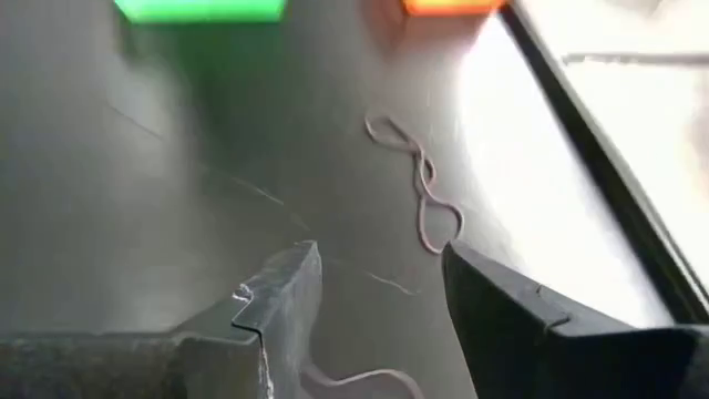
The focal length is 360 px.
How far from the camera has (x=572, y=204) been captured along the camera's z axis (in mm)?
339

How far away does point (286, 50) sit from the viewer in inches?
12.76

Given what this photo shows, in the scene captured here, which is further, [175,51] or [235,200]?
[175,51]

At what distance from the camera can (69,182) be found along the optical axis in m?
0.23

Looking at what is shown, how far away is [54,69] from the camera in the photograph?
0.841ft

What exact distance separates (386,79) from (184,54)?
0.18 metres

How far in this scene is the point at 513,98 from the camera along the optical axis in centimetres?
38.2

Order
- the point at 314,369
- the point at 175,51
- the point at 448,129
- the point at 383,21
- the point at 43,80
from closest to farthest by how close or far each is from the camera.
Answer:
the point at 314,369 → the point at 43,80 → the point at 175,51 → the point at 448,129 → the point at 383,21

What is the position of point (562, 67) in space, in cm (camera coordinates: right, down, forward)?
(23.4, -14.9, 39.9)

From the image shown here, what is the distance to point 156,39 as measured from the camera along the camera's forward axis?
0.955ft

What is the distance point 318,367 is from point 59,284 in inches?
6.15

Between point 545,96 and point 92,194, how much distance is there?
0.43 m

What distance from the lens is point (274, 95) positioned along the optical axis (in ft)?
0.98

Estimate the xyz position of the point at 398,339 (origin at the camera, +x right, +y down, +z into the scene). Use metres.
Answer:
(0.030, 0.094, 0.241)

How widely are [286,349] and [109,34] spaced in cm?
31.9

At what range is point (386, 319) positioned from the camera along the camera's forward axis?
9.61 inches

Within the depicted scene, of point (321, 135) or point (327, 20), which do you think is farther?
point (327, 20)

